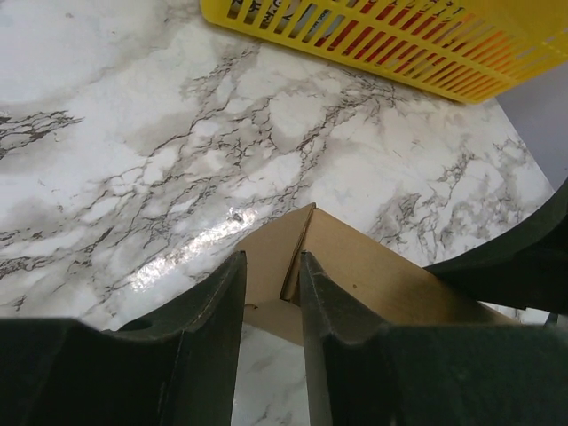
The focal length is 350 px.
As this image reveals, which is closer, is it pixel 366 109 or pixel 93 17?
pixel 93 17

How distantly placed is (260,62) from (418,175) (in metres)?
0.20

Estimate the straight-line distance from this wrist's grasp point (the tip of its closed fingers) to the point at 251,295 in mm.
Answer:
30

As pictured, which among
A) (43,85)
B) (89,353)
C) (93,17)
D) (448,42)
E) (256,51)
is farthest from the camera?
(448,42)

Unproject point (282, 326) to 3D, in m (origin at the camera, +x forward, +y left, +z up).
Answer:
(0.194, 0.002, -0.061)

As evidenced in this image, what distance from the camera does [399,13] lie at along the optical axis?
0.29 meters

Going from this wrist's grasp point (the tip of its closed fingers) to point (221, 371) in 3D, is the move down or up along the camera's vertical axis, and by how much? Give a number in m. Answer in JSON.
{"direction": "down", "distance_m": 0.022}

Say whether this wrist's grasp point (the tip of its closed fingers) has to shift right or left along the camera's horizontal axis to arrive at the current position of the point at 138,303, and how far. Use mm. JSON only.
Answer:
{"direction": "left", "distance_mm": 79}

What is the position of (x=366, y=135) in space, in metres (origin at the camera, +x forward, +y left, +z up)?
(0.351, -0.081, 0.083)

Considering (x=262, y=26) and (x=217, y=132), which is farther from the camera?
(x=262, y=26)

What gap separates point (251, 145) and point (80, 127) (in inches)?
4.66

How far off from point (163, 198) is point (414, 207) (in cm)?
24.2

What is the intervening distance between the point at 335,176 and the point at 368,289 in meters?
0.16

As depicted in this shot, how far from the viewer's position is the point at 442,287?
0.19 metres

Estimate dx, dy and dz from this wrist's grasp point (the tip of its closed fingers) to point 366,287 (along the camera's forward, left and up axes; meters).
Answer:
(0.014, -0.044, -0.014)

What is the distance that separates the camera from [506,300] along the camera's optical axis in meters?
0.19

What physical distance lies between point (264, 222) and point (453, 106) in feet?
1.14

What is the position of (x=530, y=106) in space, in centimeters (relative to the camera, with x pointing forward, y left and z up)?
(54.2, -38.5, 17.5)

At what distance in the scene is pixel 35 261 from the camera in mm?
183

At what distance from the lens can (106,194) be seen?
211mm

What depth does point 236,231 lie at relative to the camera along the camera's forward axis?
0.807 ft

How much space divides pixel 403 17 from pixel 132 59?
226 millimetres

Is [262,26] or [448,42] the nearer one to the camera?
[262,26]

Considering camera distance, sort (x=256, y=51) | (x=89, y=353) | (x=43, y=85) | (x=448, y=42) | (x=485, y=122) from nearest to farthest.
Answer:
(x=89, y=353)
(x=43, y=85)
(x=256, y=51)
(x=448, y=42)
(x=485, y=122)

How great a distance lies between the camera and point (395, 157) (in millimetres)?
361

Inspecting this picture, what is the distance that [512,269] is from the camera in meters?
0.16

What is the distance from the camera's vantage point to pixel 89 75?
0.23 meters
